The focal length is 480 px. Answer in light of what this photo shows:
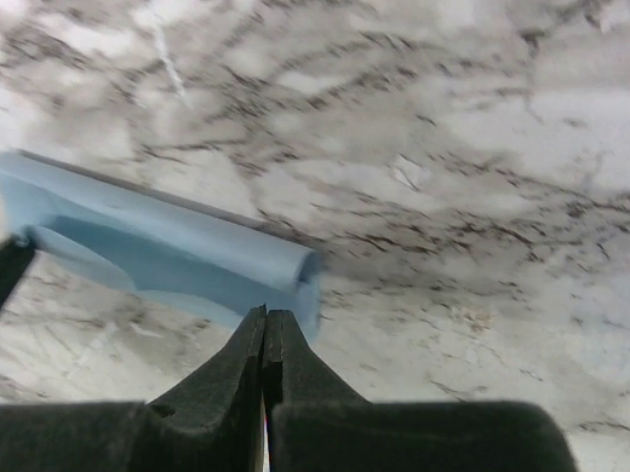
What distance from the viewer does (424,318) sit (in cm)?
15.8

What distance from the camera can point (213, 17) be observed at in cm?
13.5

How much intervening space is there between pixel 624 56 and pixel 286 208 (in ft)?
0.32

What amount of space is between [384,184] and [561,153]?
0.149 feet

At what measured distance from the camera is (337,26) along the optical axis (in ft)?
0.40

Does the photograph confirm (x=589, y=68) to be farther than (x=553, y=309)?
No

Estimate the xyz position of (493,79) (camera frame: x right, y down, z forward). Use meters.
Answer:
(0.042, -0.037, 0.116)

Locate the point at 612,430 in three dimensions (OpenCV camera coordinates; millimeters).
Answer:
(94, 62, 152)

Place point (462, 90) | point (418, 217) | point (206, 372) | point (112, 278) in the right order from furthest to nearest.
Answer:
1. point (112, 278)
2. point (418, 217)
3. point (462, 90)
4. point (206, 372)

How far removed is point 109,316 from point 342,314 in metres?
0.13

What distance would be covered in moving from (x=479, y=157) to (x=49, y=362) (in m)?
0.29

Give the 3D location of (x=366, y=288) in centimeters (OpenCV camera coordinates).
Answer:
(1.7, 1.8, 16.2)

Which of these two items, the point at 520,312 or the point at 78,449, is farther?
the point at 520,312

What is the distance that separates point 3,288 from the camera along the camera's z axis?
0.586 feet

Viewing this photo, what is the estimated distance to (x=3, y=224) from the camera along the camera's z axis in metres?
0.23

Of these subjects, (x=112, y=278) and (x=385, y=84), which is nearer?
(x=385, y=84)

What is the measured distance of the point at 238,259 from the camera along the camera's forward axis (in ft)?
0.55

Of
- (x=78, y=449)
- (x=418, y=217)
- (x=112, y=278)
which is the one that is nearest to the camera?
(x=78, y=449)

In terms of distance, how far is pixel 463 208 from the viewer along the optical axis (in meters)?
0.14

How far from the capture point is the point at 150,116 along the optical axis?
0.16 meters

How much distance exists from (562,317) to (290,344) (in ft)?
0.27

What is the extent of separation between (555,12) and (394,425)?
10.5cm

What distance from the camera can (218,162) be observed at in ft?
0.52
